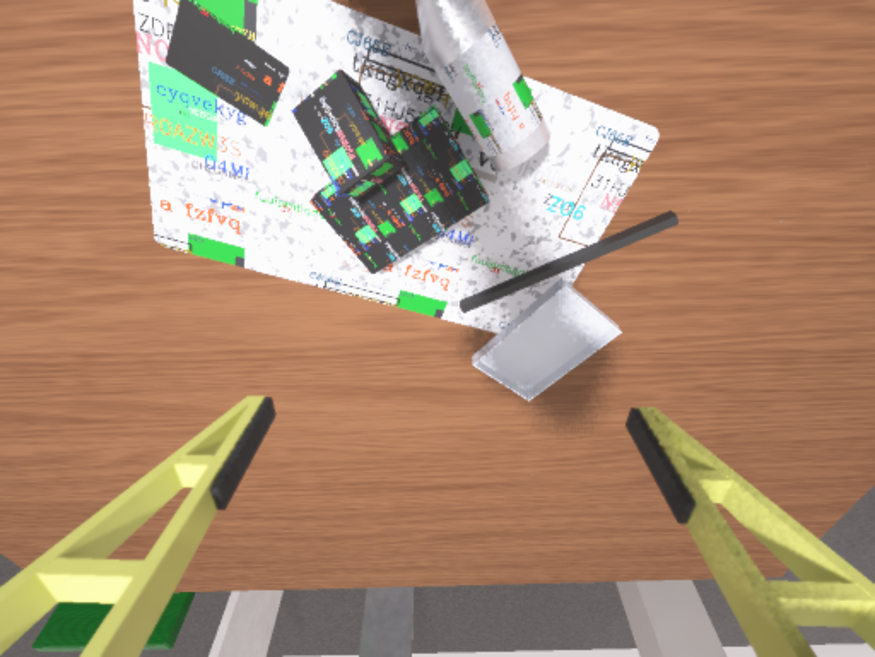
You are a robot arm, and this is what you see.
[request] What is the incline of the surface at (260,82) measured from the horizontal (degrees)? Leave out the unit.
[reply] 0
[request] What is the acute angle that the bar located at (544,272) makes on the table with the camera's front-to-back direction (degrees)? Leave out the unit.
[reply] 64
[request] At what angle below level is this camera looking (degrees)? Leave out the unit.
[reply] 53
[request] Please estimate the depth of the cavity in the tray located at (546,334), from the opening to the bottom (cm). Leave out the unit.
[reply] 1.4
